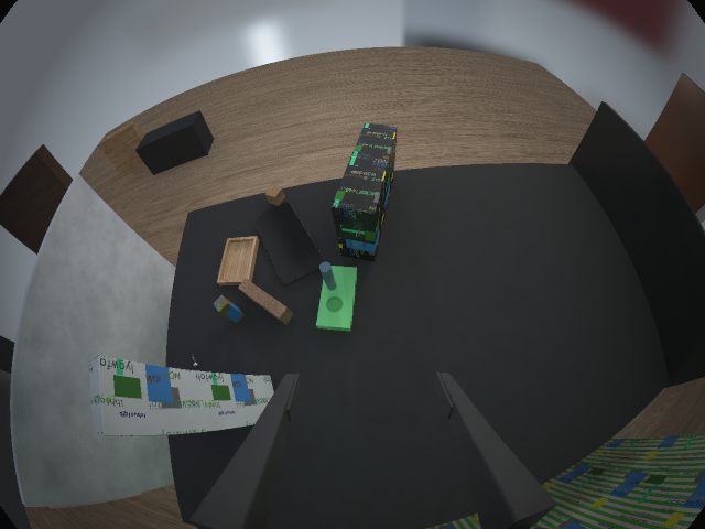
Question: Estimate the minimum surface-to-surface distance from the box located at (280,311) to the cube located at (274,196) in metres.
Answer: 0.166 m.

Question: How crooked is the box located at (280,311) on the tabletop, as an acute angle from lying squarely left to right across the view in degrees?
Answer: 32 deg.

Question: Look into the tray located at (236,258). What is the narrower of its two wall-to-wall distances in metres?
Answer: 0.050 m.

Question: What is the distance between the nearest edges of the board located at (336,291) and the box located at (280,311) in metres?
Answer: 0.039 m.

